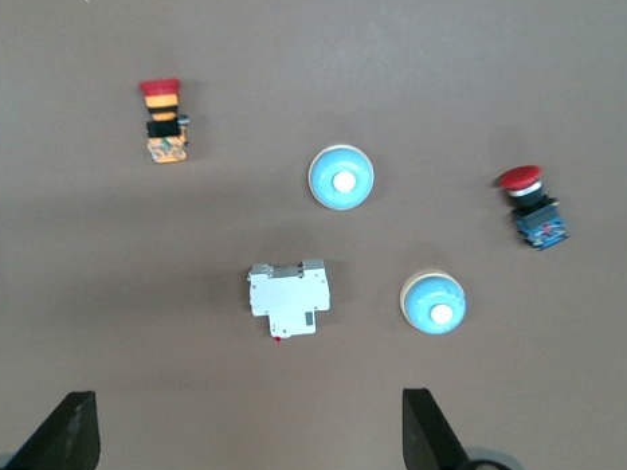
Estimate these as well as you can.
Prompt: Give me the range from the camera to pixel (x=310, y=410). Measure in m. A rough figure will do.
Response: Pixel (x=310, y=410) sits about 0.58 m away.

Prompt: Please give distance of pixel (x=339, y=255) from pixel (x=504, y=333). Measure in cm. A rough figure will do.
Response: It comes to 20 cm.

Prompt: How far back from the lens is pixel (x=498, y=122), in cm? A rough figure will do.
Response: I'd say 51 cm.

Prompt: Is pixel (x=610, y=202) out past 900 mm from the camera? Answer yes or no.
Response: no

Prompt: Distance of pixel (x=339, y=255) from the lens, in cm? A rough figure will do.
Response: 54 cm.

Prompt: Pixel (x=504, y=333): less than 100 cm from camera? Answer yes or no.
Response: yes

